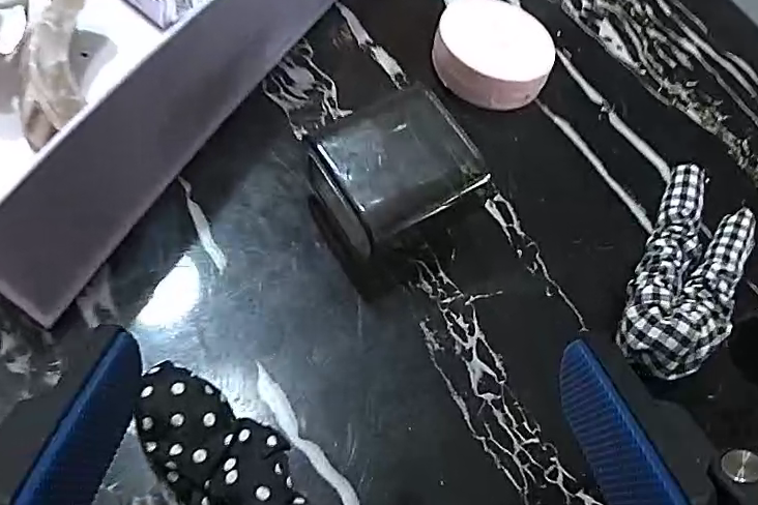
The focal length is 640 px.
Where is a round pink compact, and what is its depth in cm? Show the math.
Location: (494, 54)
Edge pixels: (438, 27), (545, 80)
Size in pixels = √((545 - 438)² + (80 - 27)²) = 119 px
Real size ≈ 4.7 cm
Distance = focal length × real size / size in pixels = 640 × 4.7 / 119 = 25.3 cm
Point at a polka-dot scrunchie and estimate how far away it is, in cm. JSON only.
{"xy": [224, 465], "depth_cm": 14.1}
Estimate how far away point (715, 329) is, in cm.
17.5
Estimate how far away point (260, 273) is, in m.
0.197
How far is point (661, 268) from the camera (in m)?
0.191
